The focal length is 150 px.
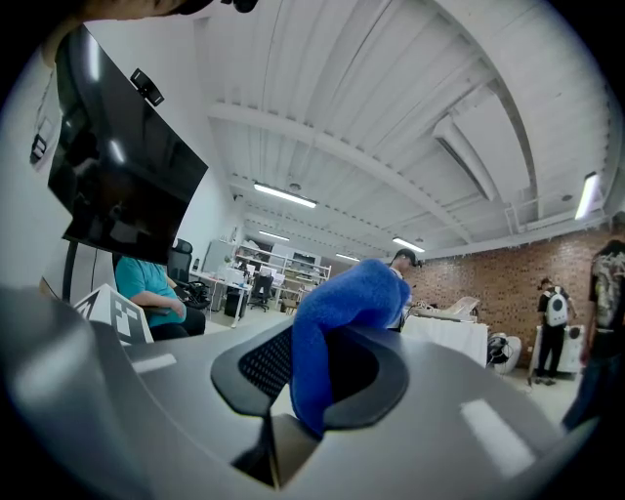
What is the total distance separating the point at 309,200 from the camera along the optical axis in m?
2.58

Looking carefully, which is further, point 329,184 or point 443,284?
point 443,284

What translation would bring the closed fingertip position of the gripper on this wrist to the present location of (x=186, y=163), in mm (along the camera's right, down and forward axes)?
(-782, -564, 564)

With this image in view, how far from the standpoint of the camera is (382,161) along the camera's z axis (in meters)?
1.83

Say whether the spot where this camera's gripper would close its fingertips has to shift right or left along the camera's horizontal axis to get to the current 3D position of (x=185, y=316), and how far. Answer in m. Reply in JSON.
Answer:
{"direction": "left", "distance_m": 1.054}

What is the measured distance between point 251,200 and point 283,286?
267.9cm

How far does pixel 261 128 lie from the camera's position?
170.3cm

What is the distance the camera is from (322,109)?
1.32 m

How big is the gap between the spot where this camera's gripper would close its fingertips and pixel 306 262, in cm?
438.8

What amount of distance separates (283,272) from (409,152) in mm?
4020

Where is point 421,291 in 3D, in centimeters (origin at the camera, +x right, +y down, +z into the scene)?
(316.3, 133.8, 365.9)

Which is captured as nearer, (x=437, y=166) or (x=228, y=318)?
(x=437, y=166)

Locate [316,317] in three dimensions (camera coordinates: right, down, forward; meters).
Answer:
(0.002, 0.041, 0.079)

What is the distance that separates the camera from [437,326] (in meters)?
0.50

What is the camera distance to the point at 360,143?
164.9 centimetres

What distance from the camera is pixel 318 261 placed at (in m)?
4.60

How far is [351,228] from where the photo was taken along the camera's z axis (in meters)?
4.15

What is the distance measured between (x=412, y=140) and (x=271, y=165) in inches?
88.55

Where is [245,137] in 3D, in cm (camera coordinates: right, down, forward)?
(-105.5, -169.3, 186.7)

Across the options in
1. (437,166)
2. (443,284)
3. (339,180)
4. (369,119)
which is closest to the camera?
(369,119)

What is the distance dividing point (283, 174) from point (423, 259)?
4.57 m

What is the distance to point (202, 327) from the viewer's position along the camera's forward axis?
114.7 centimetres

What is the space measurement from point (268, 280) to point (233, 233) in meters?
1.61

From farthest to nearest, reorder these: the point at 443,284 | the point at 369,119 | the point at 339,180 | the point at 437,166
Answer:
the point at 443,284
the point at 339,180
the point at 437,166
the point at 369,119

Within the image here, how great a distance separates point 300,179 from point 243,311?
298.0 cm

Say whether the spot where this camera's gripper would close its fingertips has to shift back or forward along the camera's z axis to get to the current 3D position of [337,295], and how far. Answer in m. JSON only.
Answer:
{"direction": "back", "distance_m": 0.023}

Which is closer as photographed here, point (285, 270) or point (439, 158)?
point (439, 158)
